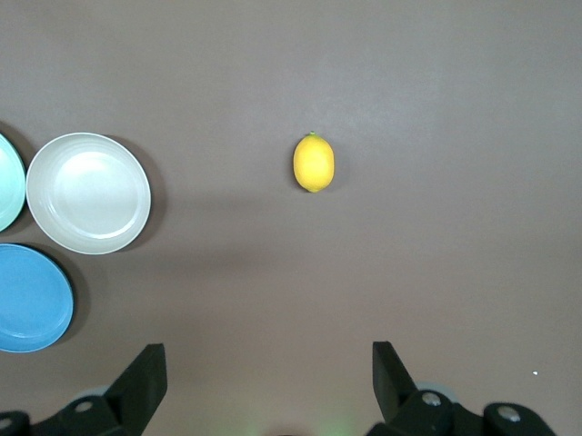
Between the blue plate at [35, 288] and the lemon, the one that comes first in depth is the lemon.
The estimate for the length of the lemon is 0.09 meters.
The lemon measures 0.06 meters across.
